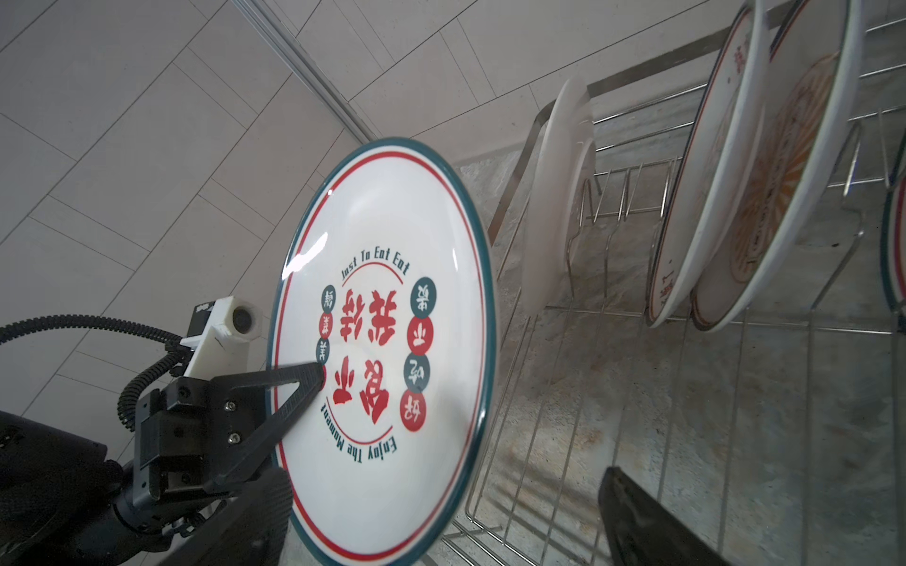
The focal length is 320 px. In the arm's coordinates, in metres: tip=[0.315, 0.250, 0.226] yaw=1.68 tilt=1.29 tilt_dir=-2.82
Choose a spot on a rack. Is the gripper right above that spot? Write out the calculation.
Rack: at (750, 419)
Going straight down, the gripper lands at: (618, 561)
Gap right in the image ≈ 0.110 m
Gap up in the image ≈ 0.063 m
Image right, in the arm's axes = (cos(yaw), sin(yaw)) = (cos(1.68), sin(1.68)) = (-0.109, 0.994)
Image up, in the arm's axes = (-sin(yaw), cos(yaw)) = (-0.994, -0.109)
Move = gap right · image right + gap up · image up = 0.110 · (-0.109, 0.994) + 0.063 · (-0.994, -0.109) = (-0.075, 0.102) m
Goal = tip + move = (0.315, 0.250) + (-0.075, 0.102) = (0.240, 0.352) m
Length of the move = √((-0.075)² + 0.102²) = 0.127 m
Lined up (within 0.02 m)? 0.127 ≥ 0.02, so no
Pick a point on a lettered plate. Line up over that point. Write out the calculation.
Lettered plate: at (385, 297)
Going straight down, the gripper lands at: (618, 561)
Gap right in the image ≈ -0.032 m
Gap up in the image ≈ 0.093 m
Image right, in the arm's axes = (cos(yaw), sin(yaw)) = (cos(1.68), sin(1.68)) = (-0.109, 0.994)
Image up, in the arm's axes = (-sin(yaw), cos(yaw)) = (-0.994, -0.109)
Move = gap right · image right + gap up · image up = -0.032 · (-0.109, 0.994) + 0.093 · (-0.994, -0.109) = (-0.089, -0.042) m
Goal = tip + move = (0.315, 0.250) + (-0.089, -0.042) = (0.226, 0.208) m
Length of the move = √((-0.089)² + (-0.042)²) = 0.098 m
Lined up to begin with (within 0.02 m)? 0.098 ≥ 0.02, so no
